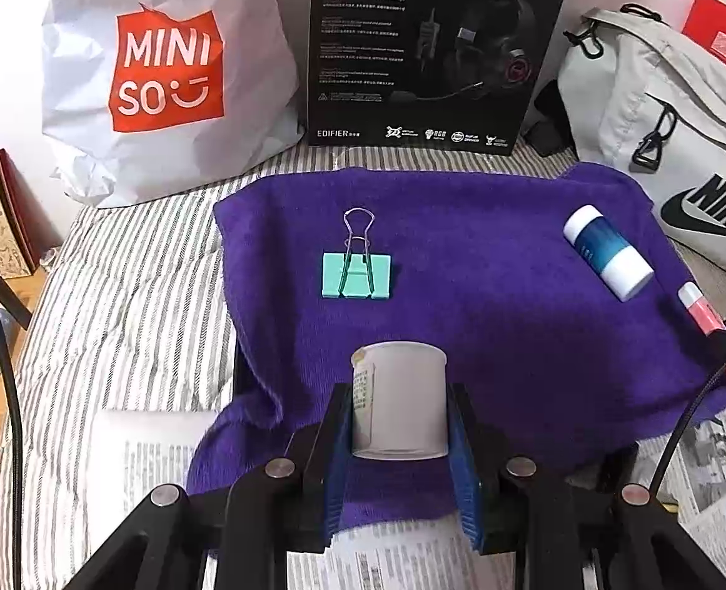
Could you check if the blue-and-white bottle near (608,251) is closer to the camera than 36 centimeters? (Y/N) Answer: Y
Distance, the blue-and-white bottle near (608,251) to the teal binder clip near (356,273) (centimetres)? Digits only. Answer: 18.6
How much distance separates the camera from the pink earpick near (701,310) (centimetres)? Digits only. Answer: 17.1
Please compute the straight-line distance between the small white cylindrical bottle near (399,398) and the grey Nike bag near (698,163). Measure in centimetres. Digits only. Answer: 36.1
